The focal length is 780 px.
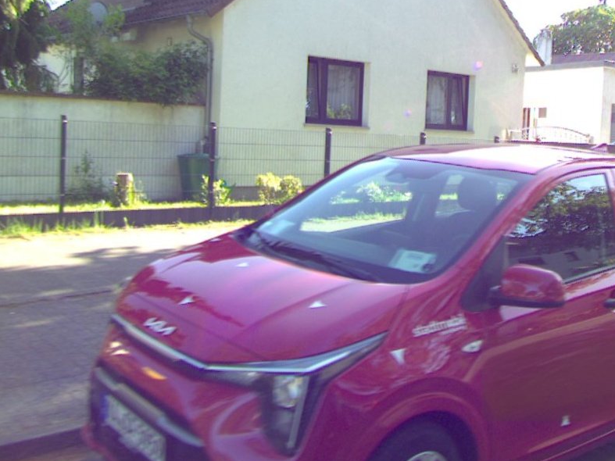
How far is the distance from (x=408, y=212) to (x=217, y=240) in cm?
142

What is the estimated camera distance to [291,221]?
12.6 ft

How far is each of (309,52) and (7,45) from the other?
5.31 m

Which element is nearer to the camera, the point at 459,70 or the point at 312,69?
the point at 312,69

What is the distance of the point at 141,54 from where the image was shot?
12.6 metres

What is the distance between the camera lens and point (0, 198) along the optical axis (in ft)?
37.4

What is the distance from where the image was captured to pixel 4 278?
651cm

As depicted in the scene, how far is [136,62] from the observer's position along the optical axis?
41.3ft

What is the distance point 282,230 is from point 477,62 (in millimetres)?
14578

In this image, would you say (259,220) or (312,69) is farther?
(312,69)

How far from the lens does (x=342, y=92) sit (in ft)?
51.3

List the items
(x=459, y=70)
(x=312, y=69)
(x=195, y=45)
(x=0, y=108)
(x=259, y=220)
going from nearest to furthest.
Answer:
(x=259, y=220) → (x=0, y=108) → (x=195, y=45) → (x=312, y=69) → (x=459, y=70)

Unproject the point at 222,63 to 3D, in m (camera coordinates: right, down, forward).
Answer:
(-1.44, -2.75, 13.06)

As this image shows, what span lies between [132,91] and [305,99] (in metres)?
3.35

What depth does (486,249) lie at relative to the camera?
436 cm

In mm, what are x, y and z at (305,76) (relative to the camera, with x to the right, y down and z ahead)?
(-18, -2752, 14176)

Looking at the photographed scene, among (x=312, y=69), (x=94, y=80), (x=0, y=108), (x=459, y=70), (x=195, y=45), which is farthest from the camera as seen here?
(x=459, y=70)

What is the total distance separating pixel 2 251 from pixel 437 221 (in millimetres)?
4638

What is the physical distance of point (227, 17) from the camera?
512 inches

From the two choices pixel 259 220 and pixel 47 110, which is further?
pixel 47 110

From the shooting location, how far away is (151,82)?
1251cm

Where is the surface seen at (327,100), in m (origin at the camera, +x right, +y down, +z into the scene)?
(0.38, -2.41, 14.78)

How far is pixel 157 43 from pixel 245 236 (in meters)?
11.8
